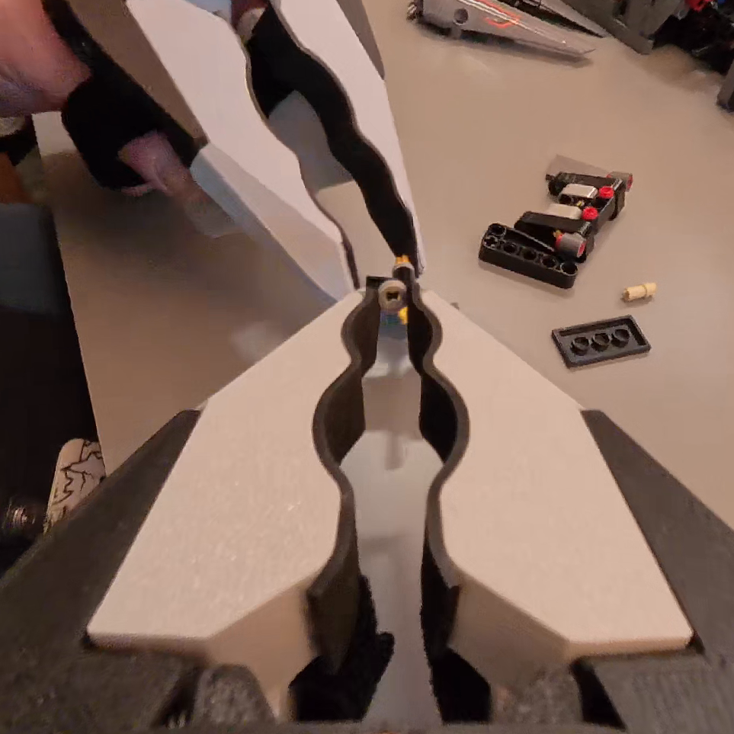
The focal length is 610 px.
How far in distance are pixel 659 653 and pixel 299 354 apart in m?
0.069

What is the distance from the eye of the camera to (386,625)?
168mm

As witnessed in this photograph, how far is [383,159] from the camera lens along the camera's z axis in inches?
7.61

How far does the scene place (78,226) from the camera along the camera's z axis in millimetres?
254

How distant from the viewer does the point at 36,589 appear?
0.070 m

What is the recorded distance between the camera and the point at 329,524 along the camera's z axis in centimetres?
7.7

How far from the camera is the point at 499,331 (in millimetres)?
224

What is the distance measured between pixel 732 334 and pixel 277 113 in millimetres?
185

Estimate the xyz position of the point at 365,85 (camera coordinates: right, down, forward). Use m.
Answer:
(0.000, -0.091, 0.195)

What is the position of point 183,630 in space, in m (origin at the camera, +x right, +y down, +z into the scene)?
(-0.019, 0.027, 0.066)

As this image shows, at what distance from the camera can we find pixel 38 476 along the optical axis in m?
0.261

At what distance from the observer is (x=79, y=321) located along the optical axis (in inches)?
8.92

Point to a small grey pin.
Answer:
(390, 294)
